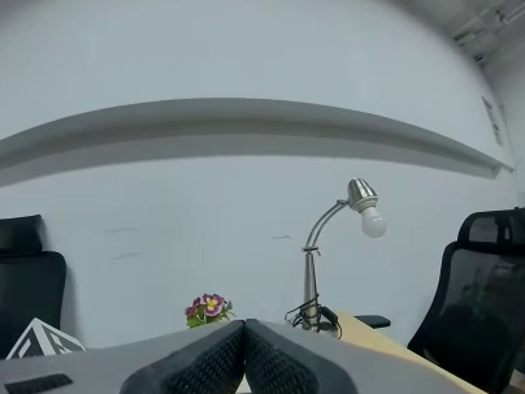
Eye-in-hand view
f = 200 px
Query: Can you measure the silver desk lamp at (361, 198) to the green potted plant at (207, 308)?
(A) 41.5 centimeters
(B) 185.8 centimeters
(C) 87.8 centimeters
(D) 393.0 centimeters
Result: (A) 41.5 centimeters
